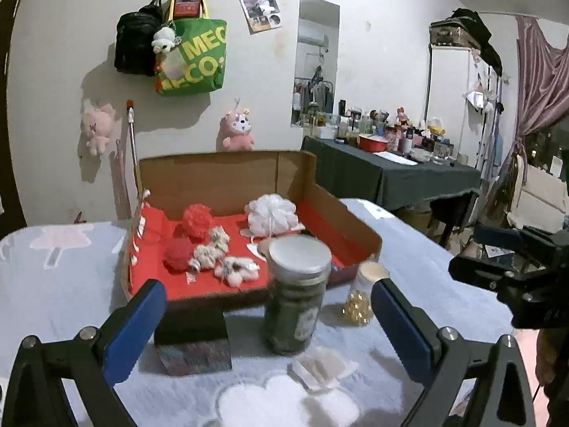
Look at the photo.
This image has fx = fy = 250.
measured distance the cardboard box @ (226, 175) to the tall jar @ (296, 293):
13.4 inches
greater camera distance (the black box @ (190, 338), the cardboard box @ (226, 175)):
the cardboard box
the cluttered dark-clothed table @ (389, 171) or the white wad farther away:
the cluttered dark-clothed table
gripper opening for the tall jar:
2.0 inches
